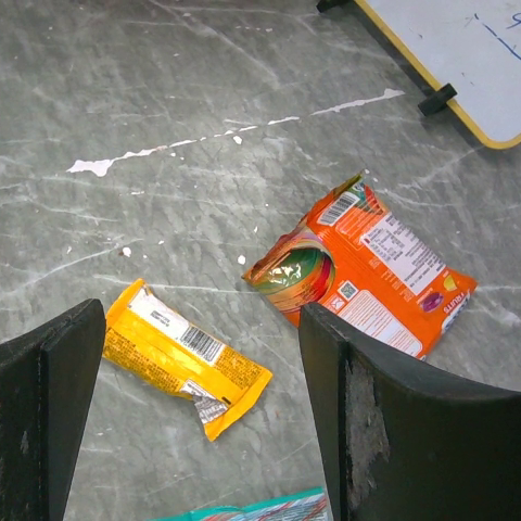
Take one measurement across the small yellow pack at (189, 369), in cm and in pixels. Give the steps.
Physical span: about 12.6 cm
Edge pixels: (109, 311), (246, 410)
Apparent span = sqrt((246 - 109)^2 + (410 - 311)^2) = 169 px
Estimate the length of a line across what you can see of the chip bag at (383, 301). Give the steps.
Physical span: about 14.0 cm
Edge pixels: (298, 222), (432, 347)
Apparent span = sqrt((432 - 298)^2 + (347 - 222)^2) = 183 px
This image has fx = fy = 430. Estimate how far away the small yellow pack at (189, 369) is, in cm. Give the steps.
Depth = focal length * physical span / apparent span = 430 * 12.6 / 169 = 32.1 cm
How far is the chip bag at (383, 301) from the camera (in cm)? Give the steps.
Depth = focal length * physical span / apparent span = 430 * 14.0 / 183 = 32.9 cm
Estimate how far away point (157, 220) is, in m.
0.360
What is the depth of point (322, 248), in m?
0.333
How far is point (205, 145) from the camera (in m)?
0.383
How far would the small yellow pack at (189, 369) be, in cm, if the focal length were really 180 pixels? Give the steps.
Depth = focal length * physical span / apparent span = 180 * 12.6 / 169 = 13.4 cm
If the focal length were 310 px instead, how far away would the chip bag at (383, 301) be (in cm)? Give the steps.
Depth = focal length * physical span / apparent span = 310 * 14.0 / 183 = 23.7 cm
